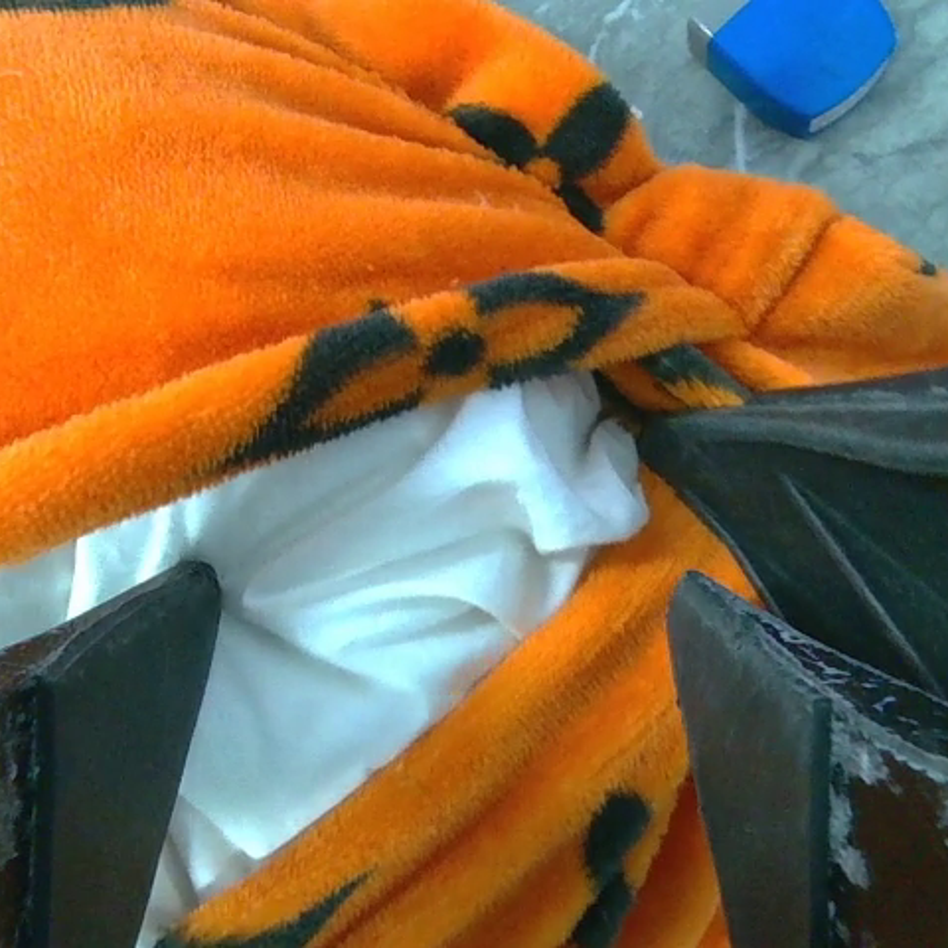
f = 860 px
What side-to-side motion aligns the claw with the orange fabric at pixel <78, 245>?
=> Left: 0.055 m.
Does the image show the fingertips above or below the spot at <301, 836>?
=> Above.
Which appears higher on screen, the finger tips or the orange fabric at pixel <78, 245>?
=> The orange fabric at pixel <78, 245>.
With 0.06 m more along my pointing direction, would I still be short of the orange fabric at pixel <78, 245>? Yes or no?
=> No.
